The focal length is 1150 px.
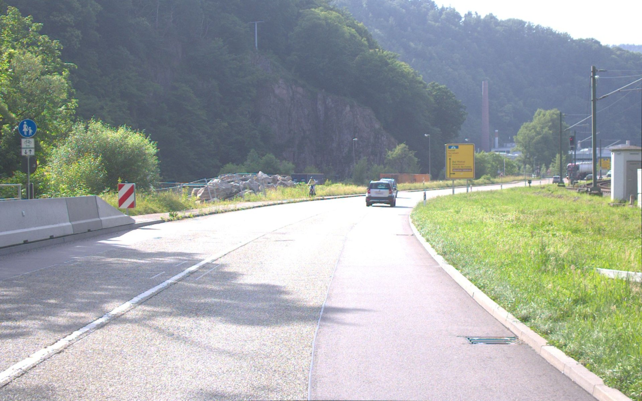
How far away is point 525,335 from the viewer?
11.3 m

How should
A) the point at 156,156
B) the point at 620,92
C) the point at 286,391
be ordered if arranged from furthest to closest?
the point at 620,92 > the point at 156,156 > the point at 286,391

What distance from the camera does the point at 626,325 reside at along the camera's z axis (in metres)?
10.7

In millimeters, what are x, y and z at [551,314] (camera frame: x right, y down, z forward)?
(2428, 1225, 11971)

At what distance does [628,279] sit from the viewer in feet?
45.8

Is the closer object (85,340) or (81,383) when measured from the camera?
(81,383)

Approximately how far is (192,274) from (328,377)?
9.46 meters

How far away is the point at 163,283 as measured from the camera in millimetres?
16800

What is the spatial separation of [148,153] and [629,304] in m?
41.7

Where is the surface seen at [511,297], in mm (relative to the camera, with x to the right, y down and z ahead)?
(2377, 1235, 14129)

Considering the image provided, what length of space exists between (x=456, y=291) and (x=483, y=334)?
440 centimetres

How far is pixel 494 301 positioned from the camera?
14.1m

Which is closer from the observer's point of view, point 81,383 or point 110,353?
point 81,383

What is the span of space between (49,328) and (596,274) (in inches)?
300

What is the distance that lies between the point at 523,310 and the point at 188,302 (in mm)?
4143

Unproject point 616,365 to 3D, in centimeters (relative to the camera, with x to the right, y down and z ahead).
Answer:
(226, 127, 869)

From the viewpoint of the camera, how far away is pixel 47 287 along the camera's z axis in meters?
15.9

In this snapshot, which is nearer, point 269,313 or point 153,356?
point 153,356

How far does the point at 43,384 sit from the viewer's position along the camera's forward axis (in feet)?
27.7

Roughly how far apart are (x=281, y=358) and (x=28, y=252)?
14120 mm

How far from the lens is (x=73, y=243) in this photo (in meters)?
25.4

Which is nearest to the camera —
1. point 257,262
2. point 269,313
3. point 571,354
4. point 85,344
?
point 571,354

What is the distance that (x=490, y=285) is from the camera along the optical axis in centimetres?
1576
